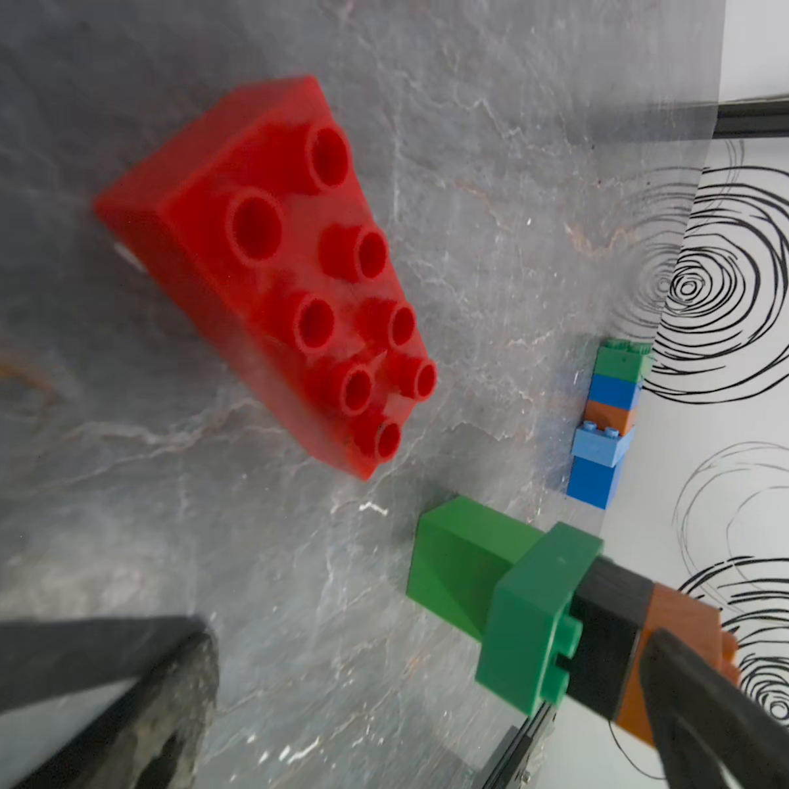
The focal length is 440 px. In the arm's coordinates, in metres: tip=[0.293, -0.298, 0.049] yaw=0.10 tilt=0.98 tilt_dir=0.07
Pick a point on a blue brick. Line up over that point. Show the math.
Blue brick: at (594, 480)
Where the gripper would land: (299, 564)
Offset right in the image: about 0.254 m
Offset up in the image: about -0.130 m, ignoring height (the point only appears above the landing spot because of the viewpoint)
Image right, in the arm's axes = (cos(yaw), sin(yaw)) = (cos(0.10), sin(0.10)) = (0.995, 0.100)
Image up, in the arm's axes = (-sin(yaw), cos(yaw)) = (-0.100, 0.995)
Move = offset right * image right + offset up * image up = 0.254 * (0.995, 0.100) + (-0.130) * (-0.100, 0.995) = (0.266, -0.104) m
Target = tip + move = (0.293, -0.298) + (0.266, -0.104) = (0.559, -0.402) m
Distance to move = sqrt(0.266^2 + (-0.104)^2) = 0.286 m
Already lined up (within 0.02 m)? 0.286 >= 0.02, so no
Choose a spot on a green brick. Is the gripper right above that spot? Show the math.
Green brick: at (532, 631)
Where the gripper would land: (299, 564)
Offset right in the image: about 0.032 m
Offset up in the image: about -0.022 m
Image right, in the arm's axes = (cos(yaw), sin(yaw)) = (cos(0.10), sin(0.10)) = (0.995, 0.100)
Image up, in the arm's axes = (-sin(yaw), cos(yaw)) = (-0.100, 0.995)
Move = offset right * image right + offset up * image up = 0.032 * (0.995, 0.100) + (-0.022) * (-0.100, 0.995) = (0.034, -0.019) m
Target = tip + move = (0.293, -0.298) + (0.034, -0.019) = (0.327, -0.317) m
Distance to move = sqrt(0.034^2 + (-0.019)^2) = 0.039 m
Lined up (within 0.02 m)? 0.039 >= 0.02, so no
